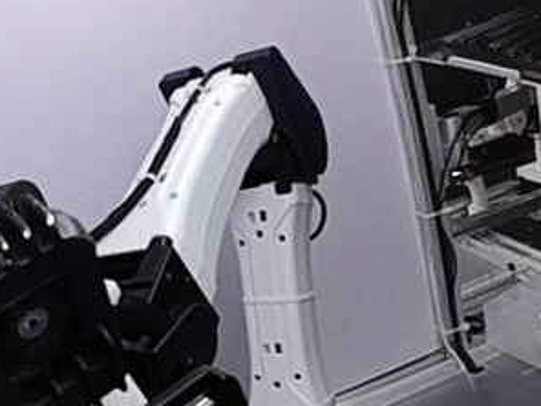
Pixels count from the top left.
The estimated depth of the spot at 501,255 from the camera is 1.013 metres.
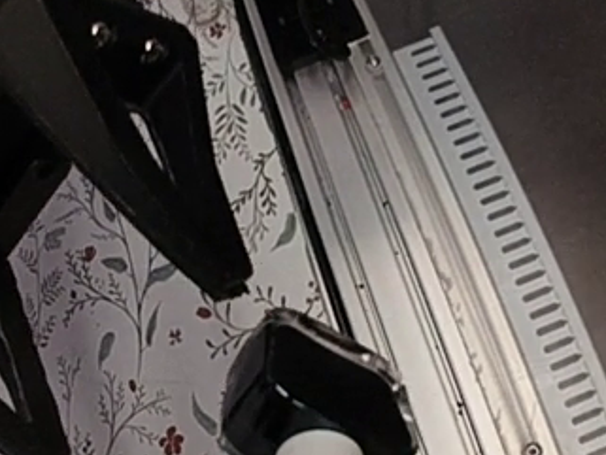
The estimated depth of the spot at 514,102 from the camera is 0.400 metres.
